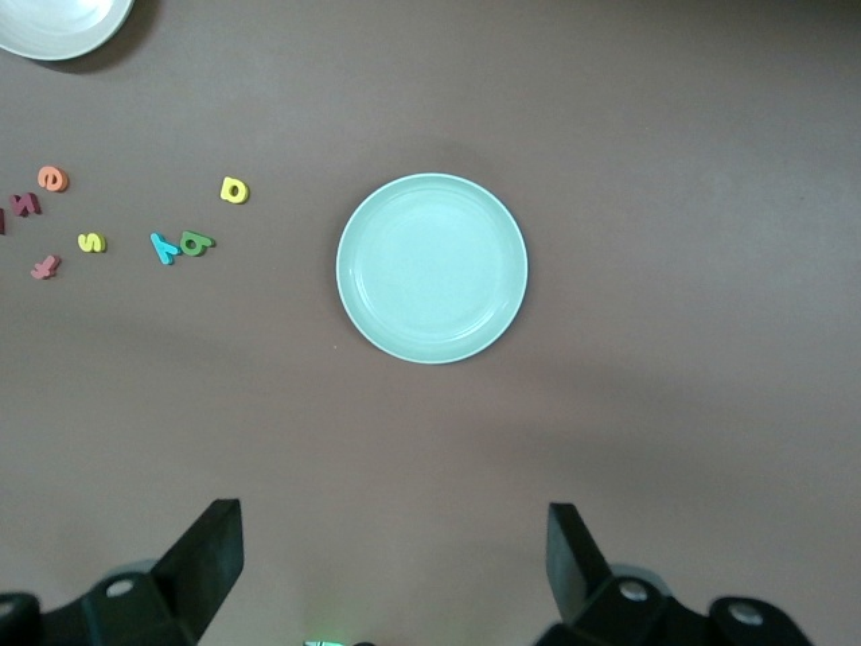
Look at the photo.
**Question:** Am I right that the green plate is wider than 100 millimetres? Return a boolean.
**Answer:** True

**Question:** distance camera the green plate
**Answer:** It's about 561 millimetres away.

